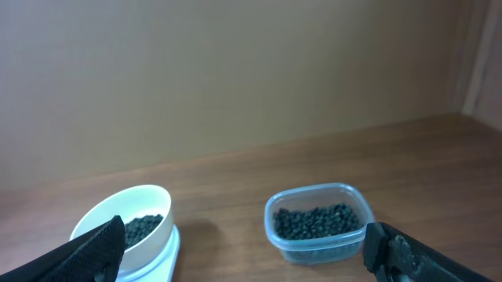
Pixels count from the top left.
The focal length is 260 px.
Query: State the lateral offset of the bowl at (x=333, y=247) with respect to the gripper tips. Answer in cm. Tell me briefly.
Result: Close to 11.7 centimetres right.
Query: How far is the bowl at (x=333, y=247) in front of your fingers, counting only the gripper's forward direction in cm? Tell me briefly.
Result: 18.6 centimetres forward.
